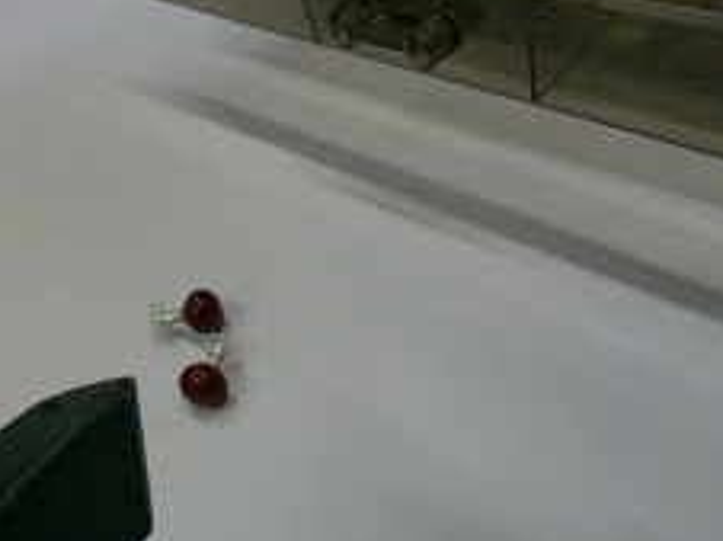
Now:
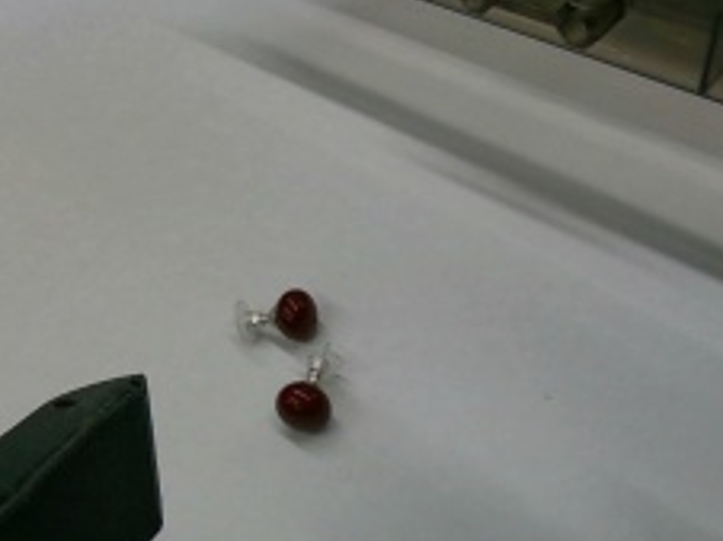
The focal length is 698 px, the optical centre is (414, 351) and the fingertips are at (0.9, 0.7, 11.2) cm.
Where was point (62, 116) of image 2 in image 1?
[15, 163]
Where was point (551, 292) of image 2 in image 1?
[427, 282]
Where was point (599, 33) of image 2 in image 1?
[440, 56]
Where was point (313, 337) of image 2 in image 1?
[217, 329]
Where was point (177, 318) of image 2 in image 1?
[103, 322]
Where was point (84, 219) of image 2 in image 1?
[28, 247]
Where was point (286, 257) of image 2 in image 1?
[199, 267]
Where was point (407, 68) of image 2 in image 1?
[316, 105]
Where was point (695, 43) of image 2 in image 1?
[520, 58]
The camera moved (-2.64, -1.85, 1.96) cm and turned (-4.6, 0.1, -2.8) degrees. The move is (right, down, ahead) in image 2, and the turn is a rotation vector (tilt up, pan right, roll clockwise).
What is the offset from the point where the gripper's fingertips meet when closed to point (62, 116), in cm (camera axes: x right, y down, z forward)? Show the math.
In image 1: (15, 163)
Lens distortion: small
With the camera's turn undone = (15, 163) rotated by (4.6, -0.1, 2.8) degrees = (14, 81)
Disparity in x = 14 - 62 = -48 px
Pixels from centre = 14 - 414 = -400 px
Depth = (focal length * move right - pixels from centre * move ahead) / disparity = (698 * (-2.64) - (-400) * 1.96) / (-48) = (-1842.72 - (-784)) / (-48) = -1058.72 / (-48) = 22.1 cm
Right of the camera: about -11.3 cm
Down from the camera: about -7.5 cm
Offset = (right, down, depth) - fingertips = (-11.3, -7.5, 22.1) - (0.9, 0.7, 11.2) = (-12.2, -8.2, 10.9) cm
Between the fingers? no
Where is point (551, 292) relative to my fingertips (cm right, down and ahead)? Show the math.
In image 1: (427, 282)
Lens distortion: small
With the camera's turn undone = (427, 282) rotated by (4.6, -0.1, 2.8) degrees = (431, 226)
Disparity in x = 431 - 551 = -120 px
Pixels from centre = 431 - 414 = 17 px
Depth = (focal length * move right - pixels from centre * move ahead) / disparity = (698 * (-2.64) - 17 * 1.96) / (-120) = (-1842.72 - 33.32) / (-120) = -1876.04 / (-120) = 15.6 cm
Right of the camera = (x - centre x) * depth / focal length = (551 - 414) * 15.6 / 698 = 3.1 cm
Down from the camera = (y - centre y) * depth / focal length = (292 - 351) * 15.6 / 698 = -1.3 cm
Offset = (right, down, depth) - fingertips = (3.1, -1.3, 15.6) - (0.9, 0.7, 11.2) = (2.2, -2.0, 4.4) cm
Between the fingers? no
